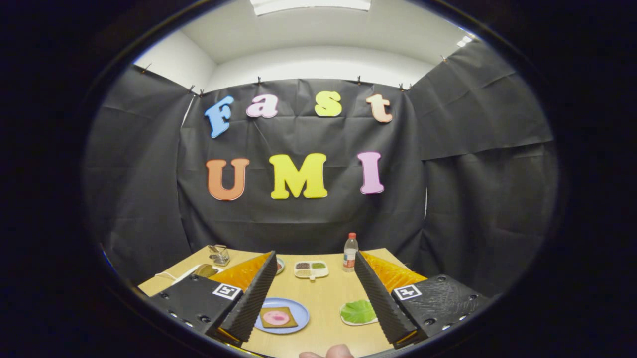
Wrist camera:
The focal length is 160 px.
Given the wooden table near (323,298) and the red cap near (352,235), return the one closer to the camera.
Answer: wooden table
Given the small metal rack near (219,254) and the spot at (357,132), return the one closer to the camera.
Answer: small metal rack near (219,254)
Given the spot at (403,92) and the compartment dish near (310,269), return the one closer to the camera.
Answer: compartment dish near (310,269)
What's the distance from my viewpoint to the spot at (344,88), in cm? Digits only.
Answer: 101.3
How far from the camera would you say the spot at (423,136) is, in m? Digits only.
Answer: 0.959
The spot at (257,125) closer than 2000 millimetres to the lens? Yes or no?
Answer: yes
